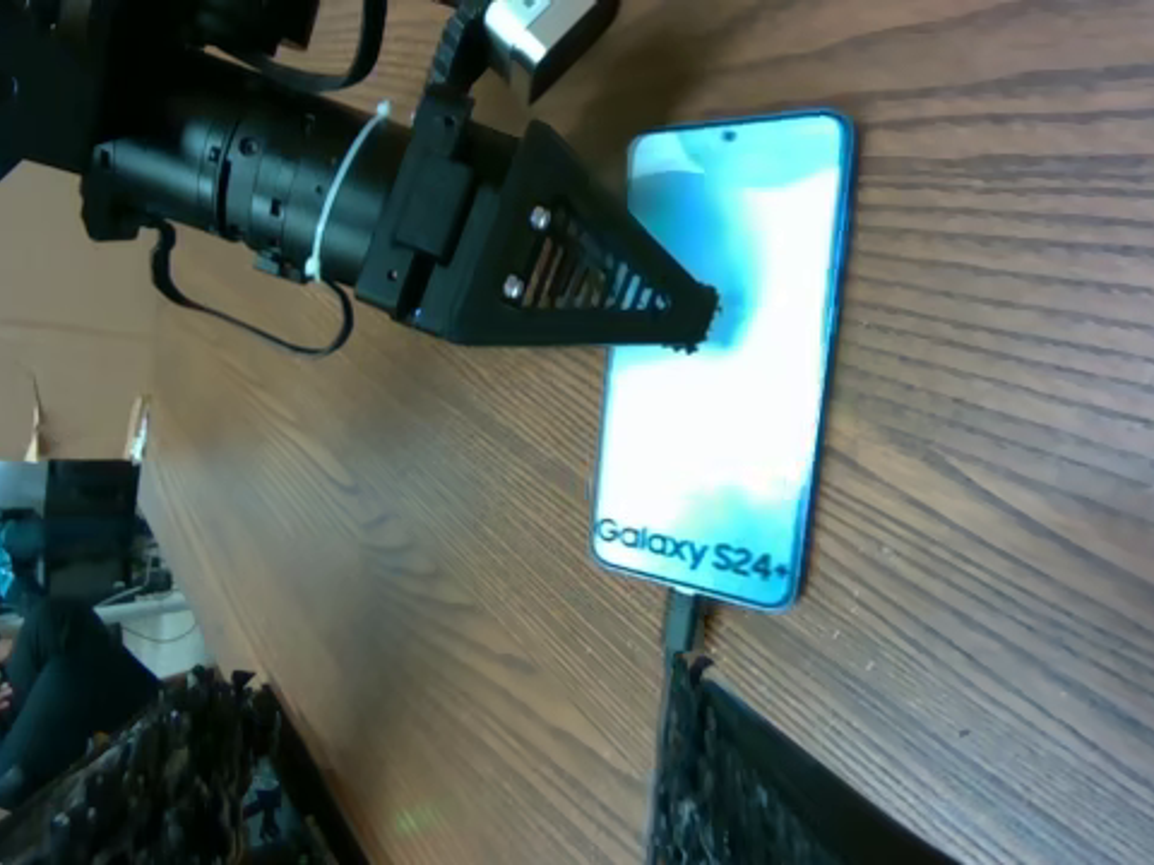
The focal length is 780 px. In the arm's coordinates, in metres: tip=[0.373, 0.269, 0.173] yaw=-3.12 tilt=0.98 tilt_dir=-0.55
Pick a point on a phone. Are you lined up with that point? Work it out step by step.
Phone: at (739, 181)
Going straight down, the gripper lands at: (994, 577)
Gap right in the image ≈ -0.070 m
Gap up in the image ≈ 0.126 m
Image right, in the arm's axes = (cos(yaw), sin(yaw)) = (cos(-3.12), sin(-3.12)) = (-1.000, -0.022)
Image up, in the arm's axes = (-sin(yaw), cos(yaw)) = (0.022, -1.000)
Move = gap right · image right + gap up · image up = -0.070 · (-1.000, -0.022) + 0.126 · (0.022, -1.000) = (0.073, -0.124) m
Goal = tip + move = (0.373, 0.269) + (0.073, -0.124) = (0.446, 0.145) m
Distance to move = √(0.073² + (-0.124)²) = 0.144 m
Lined up (within 0.02 m)? 0.144 ≥ 0.02, so no
